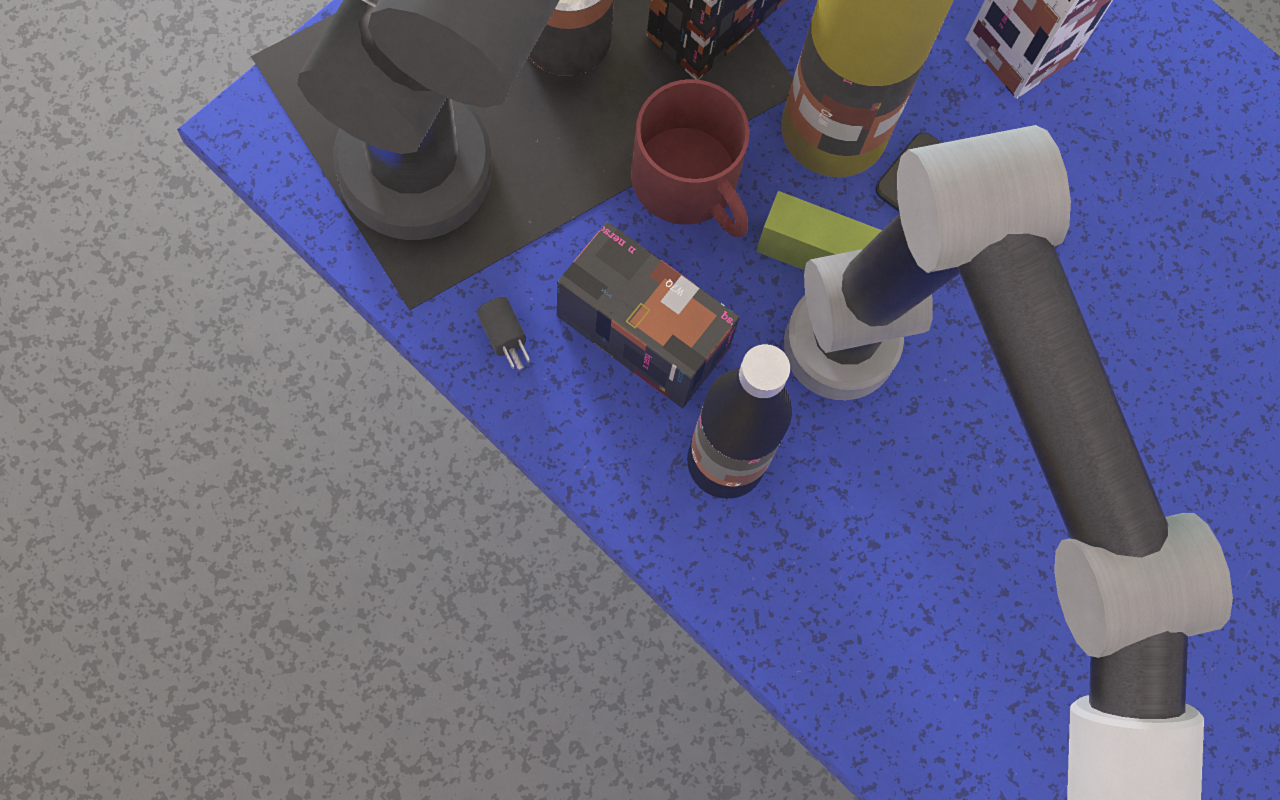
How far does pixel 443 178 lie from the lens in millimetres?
1232

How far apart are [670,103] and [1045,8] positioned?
0.292 meters

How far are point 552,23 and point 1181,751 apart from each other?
0.694m

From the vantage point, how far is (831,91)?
3.845ft

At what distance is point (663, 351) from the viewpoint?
116.3 centimetres

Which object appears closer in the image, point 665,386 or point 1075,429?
point 1075,429

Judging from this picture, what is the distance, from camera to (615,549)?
1199 millimetres

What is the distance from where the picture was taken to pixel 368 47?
3.407ft

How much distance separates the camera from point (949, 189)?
2.765 ft

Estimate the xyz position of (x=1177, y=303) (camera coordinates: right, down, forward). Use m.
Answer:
(0.428, -0.077, 1.281)

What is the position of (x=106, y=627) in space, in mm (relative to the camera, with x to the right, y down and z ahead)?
(-605, 258, 1823)

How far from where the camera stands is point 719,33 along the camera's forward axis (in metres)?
1.263

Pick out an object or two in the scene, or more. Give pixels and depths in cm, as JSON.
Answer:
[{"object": "block", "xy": [809, 232], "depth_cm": 122.6}, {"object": "charger", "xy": [503, 329], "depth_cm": 120.9}]

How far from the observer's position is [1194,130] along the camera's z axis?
1326 millimetres

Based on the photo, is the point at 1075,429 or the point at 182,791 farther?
the point at 182,791

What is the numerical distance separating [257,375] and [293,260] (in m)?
0.151

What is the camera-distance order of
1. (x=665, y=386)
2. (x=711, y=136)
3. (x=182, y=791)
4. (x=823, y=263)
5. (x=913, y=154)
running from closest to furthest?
(x=913, y=154) < (x=823, y=263) < (x=665, y=386) < (x=711, y=136) < (x=182, y=791)

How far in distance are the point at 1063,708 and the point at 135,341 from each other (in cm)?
121.2
